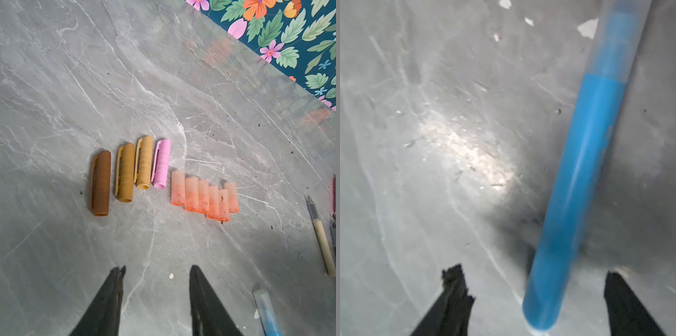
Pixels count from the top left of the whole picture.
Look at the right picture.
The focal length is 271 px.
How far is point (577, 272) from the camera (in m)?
0.115
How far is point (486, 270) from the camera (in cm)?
12.1
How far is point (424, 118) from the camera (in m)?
0.114
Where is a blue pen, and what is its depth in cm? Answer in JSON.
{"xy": [582, 150], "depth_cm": 9.2}
